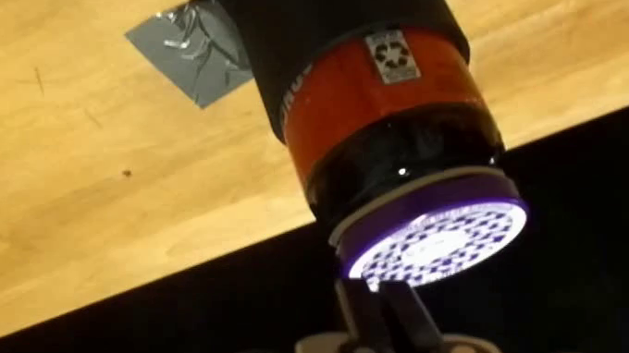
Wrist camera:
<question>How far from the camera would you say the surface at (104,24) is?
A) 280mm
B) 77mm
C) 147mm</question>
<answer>A</answer>
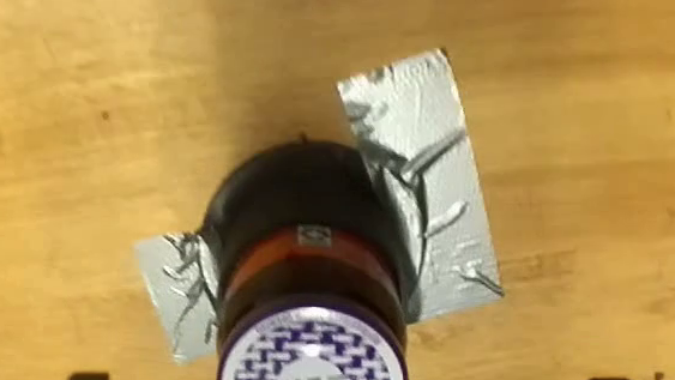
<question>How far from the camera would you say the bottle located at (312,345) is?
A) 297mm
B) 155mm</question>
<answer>A</answer>
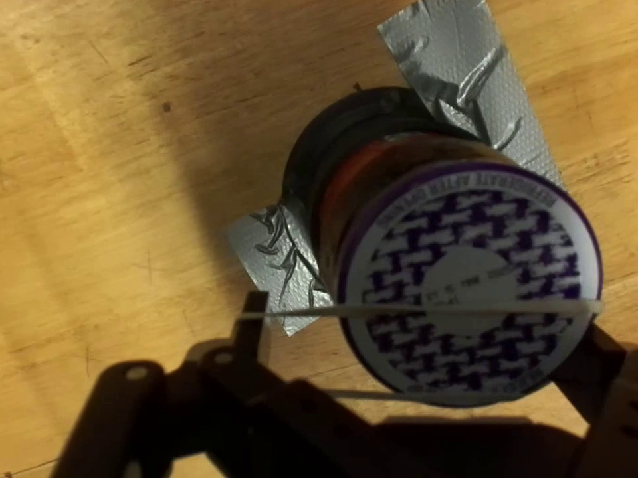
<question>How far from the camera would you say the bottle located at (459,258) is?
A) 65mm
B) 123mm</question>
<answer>B</answer>
